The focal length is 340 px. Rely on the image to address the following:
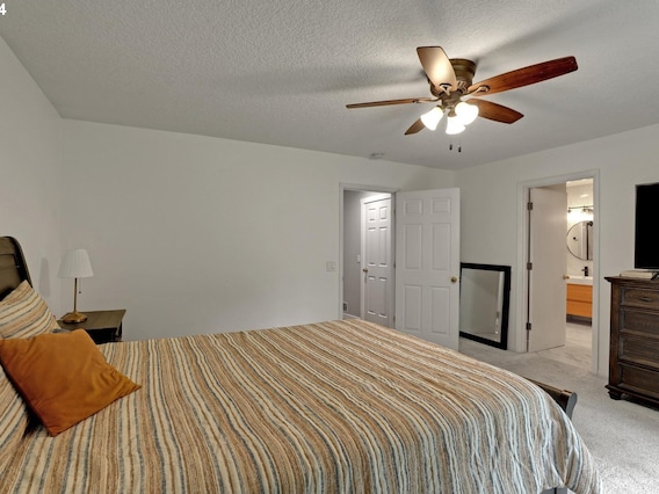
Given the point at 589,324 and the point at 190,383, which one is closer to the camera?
the point at 190,383

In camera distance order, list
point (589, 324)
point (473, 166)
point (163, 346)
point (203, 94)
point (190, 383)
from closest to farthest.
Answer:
point (190, 383)
point (163, 346)
point (203, 94)
point (473, 166)
point (589, 324)

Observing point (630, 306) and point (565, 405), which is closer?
point (565, 405)

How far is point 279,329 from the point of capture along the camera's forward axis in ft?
7.86

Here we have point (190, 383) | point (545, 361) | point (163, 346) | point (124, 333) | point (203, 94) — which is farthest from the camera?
point (545, 361)

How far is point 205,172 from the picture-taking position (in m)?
3.46

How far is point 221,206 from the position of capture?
3.53 meters

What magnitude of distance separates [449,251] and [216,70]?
3.28 metres

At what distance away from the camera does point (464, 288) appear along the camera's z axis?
4.90 m

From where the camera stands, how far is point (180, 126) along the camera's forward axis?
3.17 meters

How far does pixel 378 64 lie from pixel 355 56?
170 mm

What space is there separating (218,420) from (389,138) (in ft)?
10.1

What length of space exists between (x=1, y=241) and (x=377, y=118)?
2689 millimetres

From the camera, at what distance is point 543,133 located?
11.0 feet

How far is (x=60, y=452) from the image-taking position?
0.93 meters

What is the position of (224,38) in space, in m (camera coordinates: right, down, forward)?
(-0.57, -1.13, 1.83)

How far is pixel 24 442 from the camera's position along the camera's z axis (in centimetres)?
98

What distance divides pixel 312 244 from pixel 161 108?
205cm

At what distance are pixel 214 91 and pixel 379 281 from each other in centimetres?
353

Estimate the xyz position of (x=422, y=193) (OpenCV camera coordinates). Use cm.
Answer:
(122, -70, 442)

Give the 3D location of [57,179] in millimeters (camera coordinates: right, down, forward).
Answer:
(-2299, -573, 2813)

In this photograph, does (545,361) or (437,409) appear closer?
(437,409)

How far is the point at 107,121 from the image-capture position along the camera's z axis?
118 inches
